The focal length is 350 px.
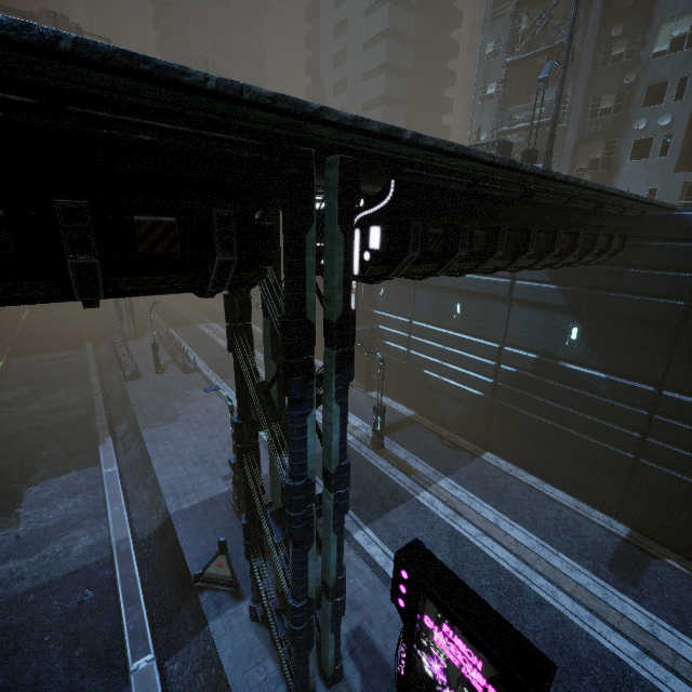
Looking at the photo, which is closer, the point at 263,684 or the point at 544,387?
the point at 263,684

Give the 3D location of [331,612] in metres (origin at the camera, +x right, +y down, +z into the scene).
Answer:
(-0.33, 6.07, 7.88)

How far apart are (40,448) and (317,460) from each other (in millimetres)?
16036

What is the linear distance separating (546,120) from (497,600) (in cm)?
2841

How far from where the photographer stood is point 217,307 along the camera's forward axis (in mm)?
51250

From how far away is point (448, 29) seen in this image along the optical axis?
42.6 metres

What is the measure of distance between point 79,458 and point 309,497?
61.7 feet

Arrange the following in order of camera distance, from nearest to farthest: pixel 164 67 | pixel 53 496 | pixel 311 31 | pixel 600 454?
1. pixel 164 67
2. pixel 600 454
3. pixel 53 496
4. pixel 311 31

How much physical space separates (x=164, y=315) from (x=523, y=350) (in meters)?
44.1

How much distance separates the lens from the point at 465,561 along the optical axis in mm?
12297

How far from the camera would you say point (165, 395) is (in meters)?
23.9

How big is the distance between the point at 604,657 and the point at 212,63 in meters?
57.9

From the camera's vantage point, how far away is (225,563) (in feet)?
37.2

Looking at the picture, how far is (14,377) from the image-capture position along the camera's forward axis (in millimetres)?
28531

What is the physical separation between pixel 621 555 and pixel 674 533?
2251 millimetres

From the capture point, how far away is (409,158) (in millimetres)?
5383

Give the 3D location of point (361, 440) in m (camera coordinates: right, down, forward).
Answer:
(0.88, 5.29, 19.33)

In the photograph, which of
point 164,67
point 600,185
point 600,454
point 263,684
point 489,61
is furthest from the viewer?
point 489,61

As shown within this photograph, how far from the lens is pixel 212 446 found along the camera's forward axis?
60.5 ft

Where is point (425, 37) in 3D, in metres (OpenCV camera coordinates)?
(9.04, -35.13, 39.38)

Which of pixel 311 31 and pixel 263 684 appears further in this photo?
pixel 311 31

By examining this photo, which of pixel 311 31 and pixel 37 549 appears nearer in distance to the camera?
pixel 37 549

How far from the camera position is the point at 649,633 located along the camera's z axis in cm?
1024
